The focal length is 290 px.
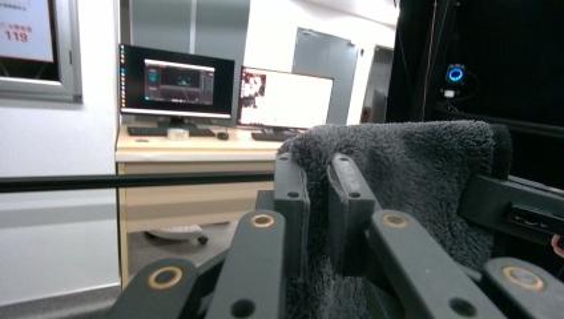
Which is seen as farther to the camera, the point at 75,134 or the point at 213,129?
the point at 213,129

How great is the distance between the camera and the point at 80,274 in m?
1.25

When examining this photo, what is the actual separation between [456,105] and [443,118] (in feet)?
0.29

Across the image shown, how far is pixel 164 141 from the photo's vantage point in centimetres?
136.9

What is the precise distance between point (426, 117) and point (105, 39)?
1.46m

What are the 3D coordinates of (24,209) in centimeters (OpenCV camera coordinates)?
(-98.9, 19.1, 109.9)

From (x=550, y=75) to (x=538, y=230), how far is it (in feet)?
4.54

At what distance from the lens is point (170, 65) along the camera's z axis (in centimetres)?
157.1

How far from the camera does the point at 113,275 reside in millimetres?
1324

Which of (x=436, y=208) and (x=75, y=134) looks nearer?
(x=436, y=208)

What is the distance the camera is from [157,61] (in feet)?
5.05

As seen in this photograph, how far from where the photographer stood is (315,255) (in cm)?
10.0

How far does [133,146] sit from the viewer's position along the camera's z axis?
1237mm

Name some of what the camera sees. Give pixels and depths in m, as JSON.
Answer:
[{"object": "towel", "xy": [414, 174], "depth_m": 0.145}]

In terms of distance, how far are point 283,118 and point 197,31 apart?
756 mm

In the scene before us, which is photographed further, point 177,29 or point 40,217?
point 177,29

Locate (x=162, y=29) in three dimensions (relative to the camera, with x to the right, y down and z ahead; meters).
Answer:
(-0.708, -0.770, 1.700)

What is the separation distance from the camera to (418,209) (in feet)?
0.47
